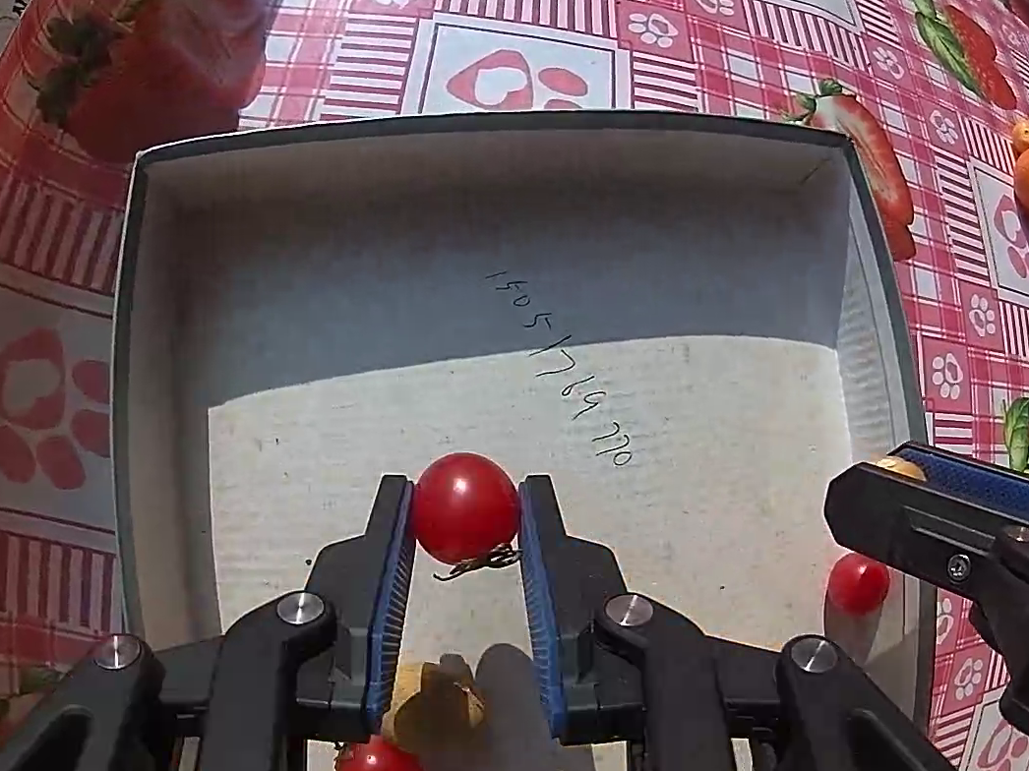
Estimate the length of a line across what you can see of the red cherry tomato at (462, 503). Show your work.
Real size: about 2.2 cm
Edges: (449, 454), (477, 556)
Apparent size = sqrt((477 - 449)^2 + (556 - 454)^2) = 106 px
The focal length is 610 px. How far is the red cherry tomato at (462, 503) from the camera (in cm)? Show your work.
Depth = focal length * real size / apparent size = 610 * 2.2 / 106 = 12.7 cm
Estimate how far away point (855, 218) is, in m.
0.157
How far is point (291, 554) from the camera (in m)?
0.147
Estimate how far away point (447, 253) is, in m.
0.169
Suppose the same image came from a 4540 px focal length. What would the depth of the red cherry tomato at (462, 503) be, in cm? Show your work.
Depth = focal length * real size / apparent size = 4540 * 2.2 / 106 = 94.2 cm
